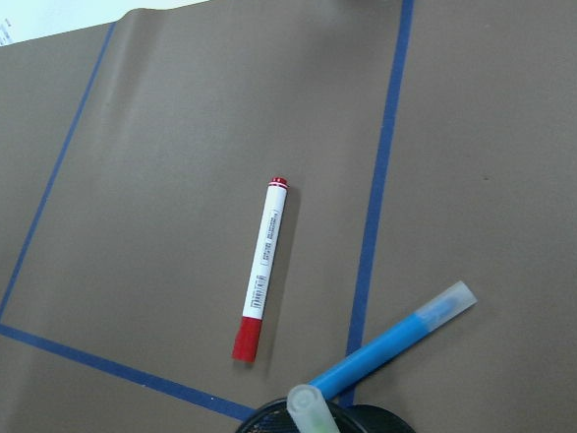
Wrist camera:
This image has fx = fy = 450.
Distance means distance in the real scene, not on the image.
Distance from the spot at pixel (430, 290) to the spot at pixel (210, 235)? Approx. 19.3 centimetres
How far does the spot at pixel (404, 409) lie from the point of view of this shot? Approx. 28.0 centimetres
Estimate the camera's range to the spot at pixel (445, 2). Approx. 36.9 centimetres
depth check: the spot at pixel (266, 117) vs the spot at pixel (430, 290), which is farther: The spot at pixel (266, 117)
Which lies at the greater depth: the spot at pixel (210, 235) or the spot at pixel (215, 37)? The spot at pixel (215, 37)
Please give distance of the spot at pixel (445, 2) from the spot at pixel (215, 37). Approx. 24.2 centimetres
